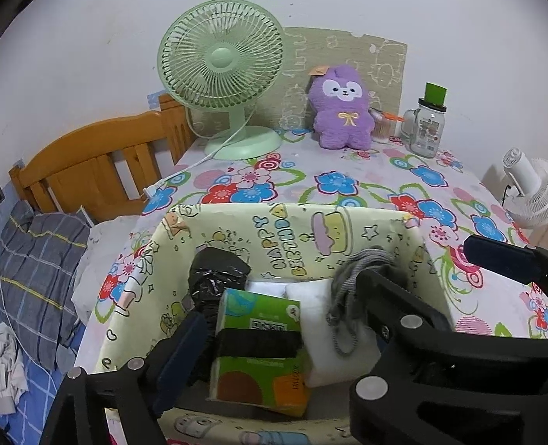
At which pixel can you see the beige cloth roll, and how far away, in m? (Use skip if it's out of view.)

skip

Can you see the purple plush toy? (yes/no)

yes

